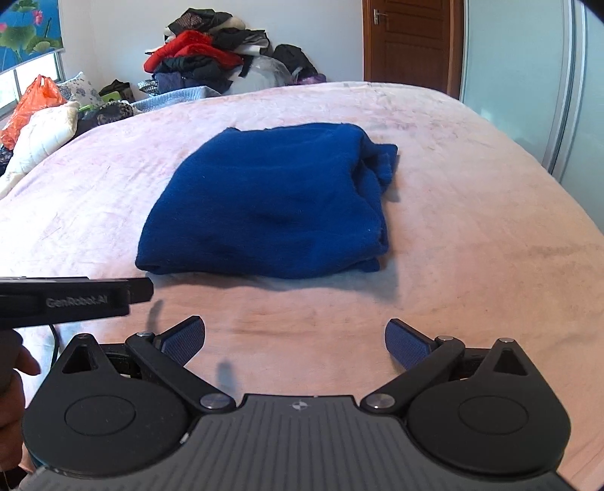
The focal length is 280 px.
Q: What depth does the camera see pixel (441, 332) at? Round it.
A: About 0.16 m.
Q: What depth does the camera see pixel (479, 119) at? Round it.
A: About 0.47 m.
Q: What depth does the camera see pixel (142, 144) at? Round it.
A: About 0.49 m.
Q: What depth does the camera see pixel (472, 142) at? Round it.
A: About 0.37 m.
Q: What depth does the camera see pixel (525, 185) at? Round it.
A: About 0.28 m.
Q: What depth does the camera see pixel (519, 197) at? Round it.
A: About 0.26 m.
